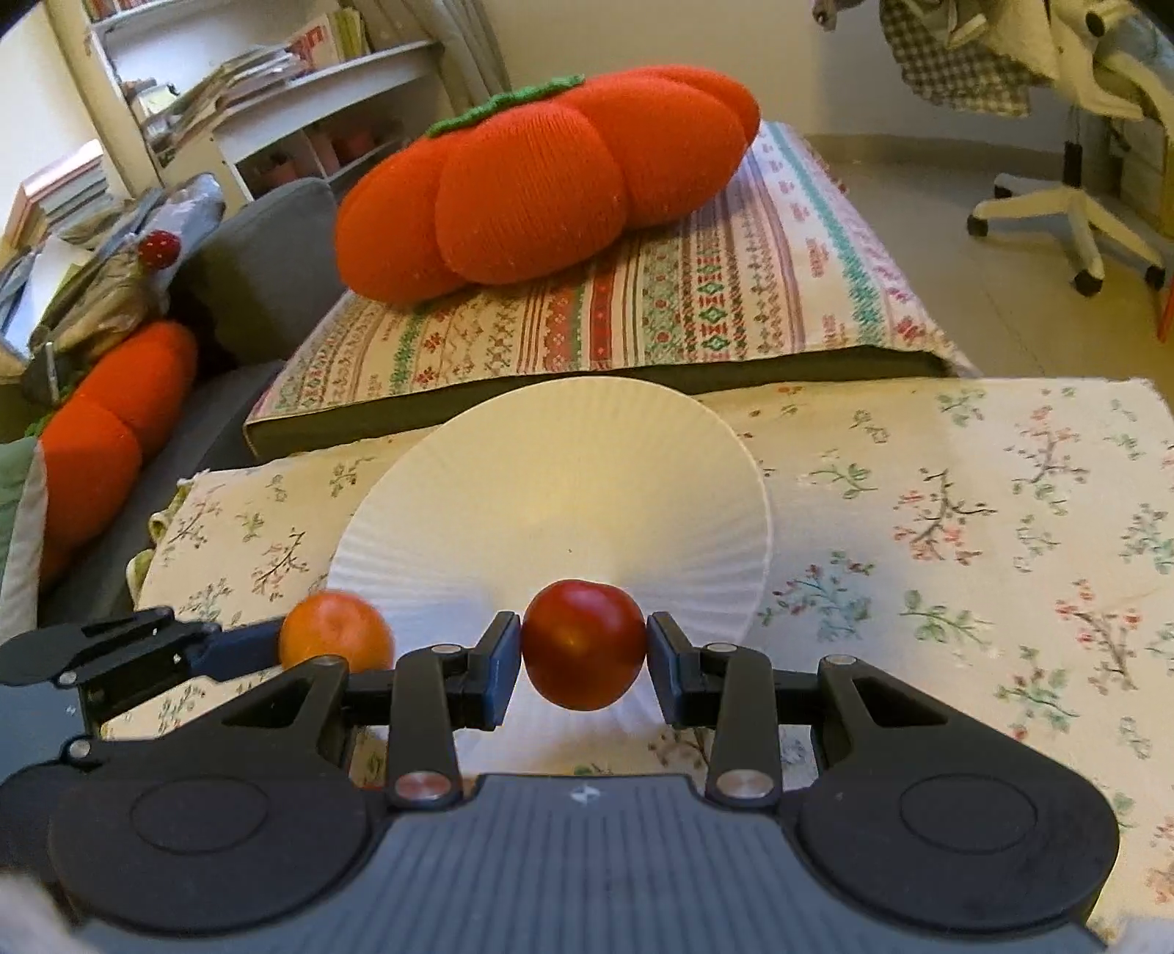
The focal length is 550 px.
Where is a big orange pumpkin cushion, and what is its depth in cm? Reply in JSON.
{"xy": [511, 190], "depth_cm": 28.1}
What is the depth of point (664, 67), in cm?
32.8
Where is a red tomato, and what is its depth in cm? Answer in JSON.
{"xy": [580, 630], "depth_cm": 13.4}
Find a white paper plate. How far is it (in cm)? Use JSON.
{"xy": [621, 481], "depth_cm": 27.0}
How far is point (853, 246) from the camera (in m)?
0.300
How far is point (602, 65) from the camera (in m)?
1.359
